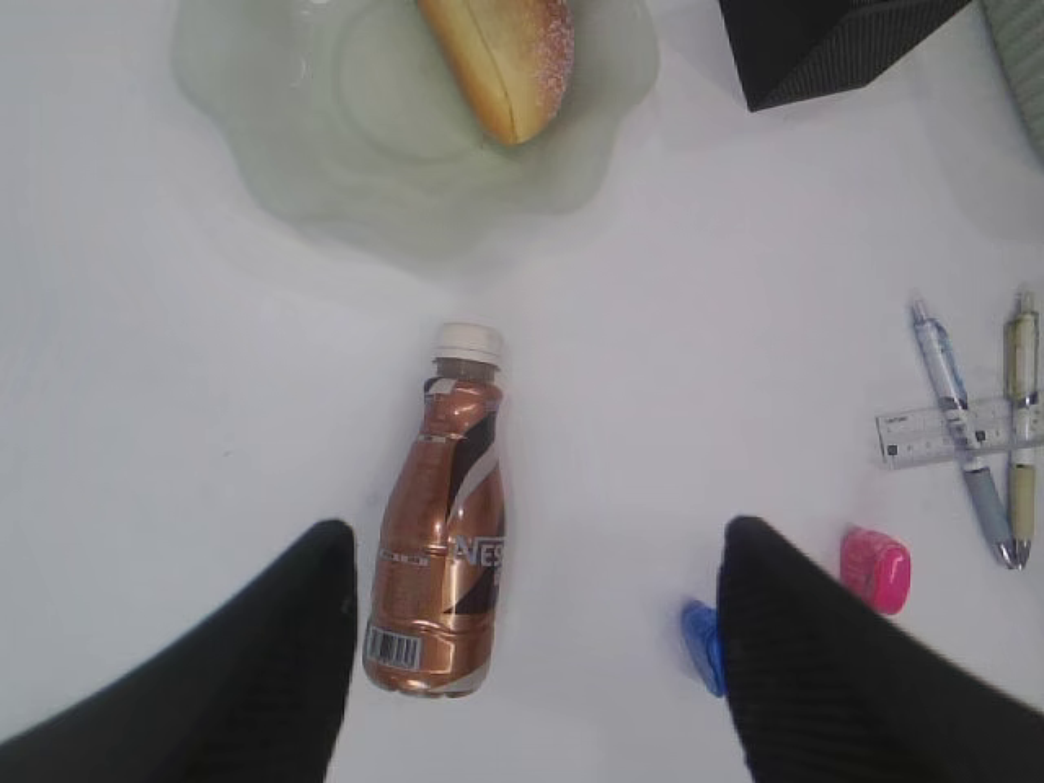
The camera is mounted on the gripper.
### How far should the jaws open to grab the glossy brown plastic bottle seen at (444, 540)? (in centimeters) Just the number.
5.3

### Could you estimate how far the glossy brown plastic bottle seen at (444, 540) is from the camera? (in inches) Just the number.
13.7

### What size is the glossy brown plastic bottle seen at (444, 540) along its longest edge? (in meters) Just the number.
0.162

